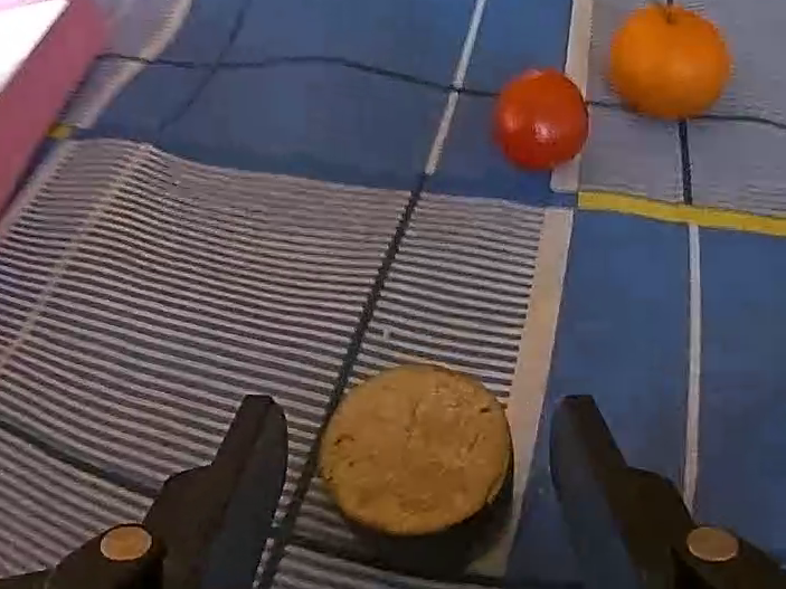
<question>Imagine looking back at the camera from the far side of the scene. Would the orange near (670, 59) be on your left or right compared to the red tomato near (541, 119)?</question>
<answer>left</answer>
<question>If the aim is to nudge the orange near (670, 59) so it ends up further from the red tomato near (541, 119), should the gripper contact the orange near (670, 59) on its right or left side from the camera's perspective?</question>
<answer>left</answer>
